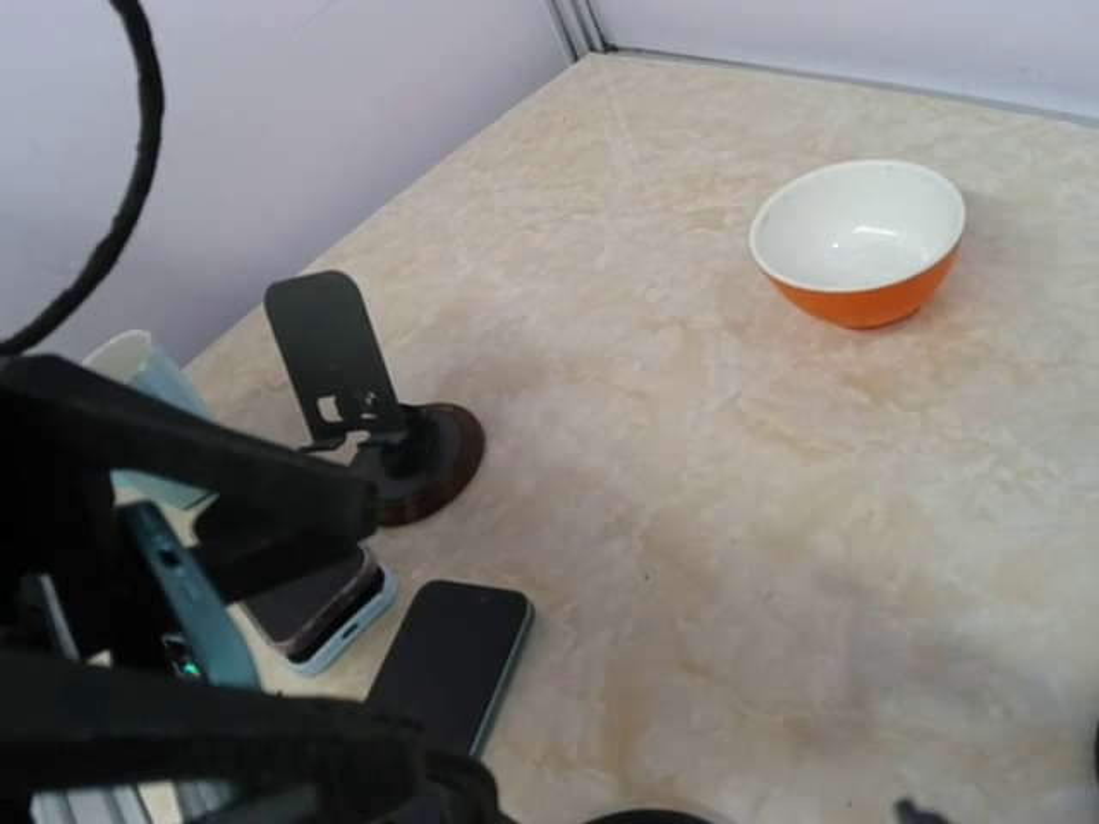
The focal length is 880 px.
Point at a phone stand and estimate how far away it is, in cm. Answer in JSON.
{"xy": [421, 454], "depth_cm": 52.2}
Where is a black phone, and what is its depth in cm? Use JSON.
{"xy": [449, 665], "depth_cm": 41.2}
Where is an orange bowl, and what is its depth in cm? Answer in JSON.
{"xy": [856, 239], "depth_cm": 49.3}
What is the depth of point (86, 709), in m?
0.097
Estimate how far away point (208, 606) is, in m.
0.143
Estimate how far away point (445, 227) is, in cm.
73.4
